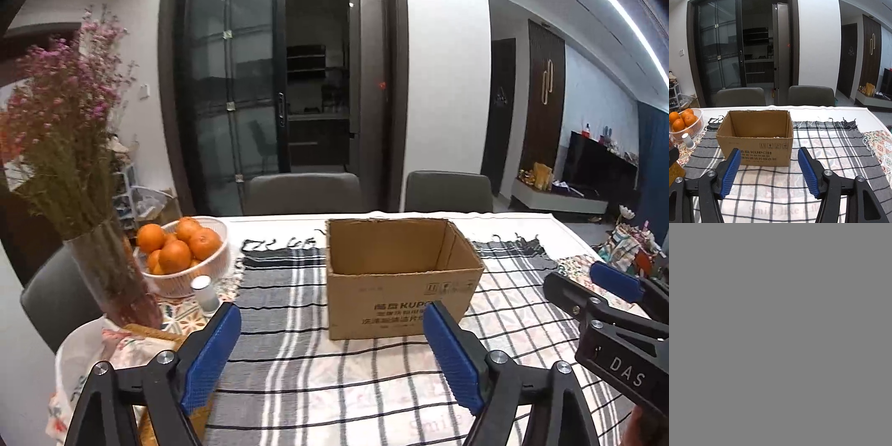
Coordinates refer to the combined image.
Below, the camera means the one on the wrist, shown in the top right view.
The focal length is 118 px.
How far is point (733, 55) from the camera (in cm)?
142.3
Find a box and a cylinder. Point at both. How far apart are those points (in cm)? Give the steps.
Box: at (756, 140), depth ~ 32.6 cm
Cylinder: at (688, 140), depth ~ 45.2 cm
Difference across the image ~ 34.5 cm
Depth difference = 45.2 - 32.6 = 12.6 cm
Distance = sqrt(difference across the image**2 + depth difference**2) = sqrt(34.5**2 + 12.6**2) = 36.7 cm
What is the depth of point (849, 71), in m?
2.475
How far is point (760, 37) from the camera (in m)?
2.846
